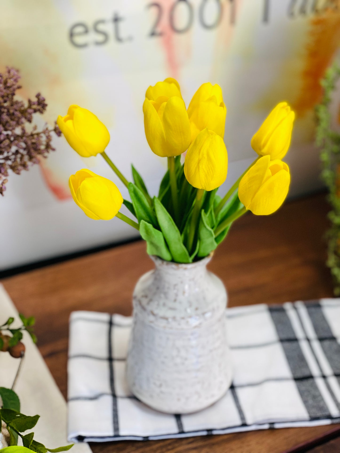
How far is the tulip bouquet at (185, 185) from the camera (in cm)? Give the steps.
Edges: (56, 121), (294, 121)
True size ≈ 22.0 cm
Size in pixels = 294 - 56 = 238 px
Focal length ≈ 430 px
Distance from the camera = focal length · true size / size in pixels = 430 · 22.0 / 238 = 39.7 cm
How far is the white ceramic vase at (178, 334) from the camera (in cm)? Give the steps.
Edges: (176, 263), (176, 413)
True size ≈ 17.3 cm
Size in pixels = 413 - 263 = 150 px
Distance from the camera = focal length · true size / size in pixels = 430 · 17.3 / 150 = 49.6 cm
